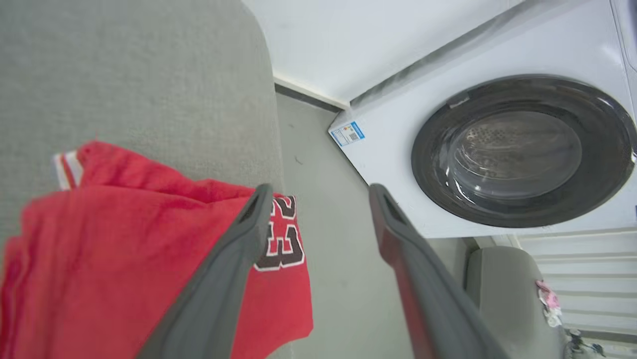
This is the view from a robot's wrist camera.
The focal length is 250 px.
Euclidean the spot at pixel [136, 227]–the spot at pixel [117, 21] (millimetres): 174
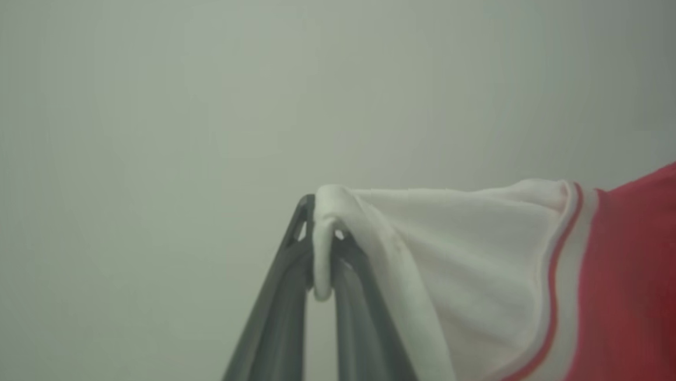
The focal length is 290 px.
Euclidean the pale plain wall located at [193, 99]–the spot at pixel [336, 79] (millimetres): 207
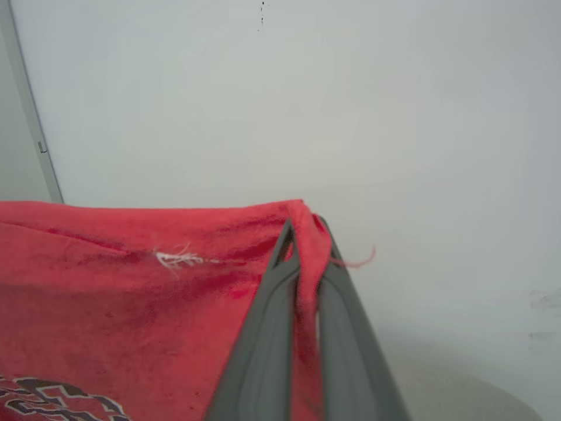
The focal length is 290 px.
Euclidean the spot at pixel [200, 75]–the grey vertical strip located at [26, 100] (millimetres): 640
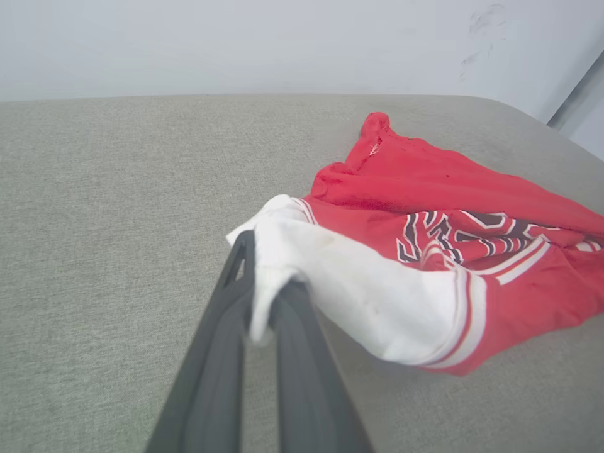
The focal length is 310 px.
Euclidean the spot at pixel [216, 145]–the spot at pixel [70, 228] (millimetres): 162
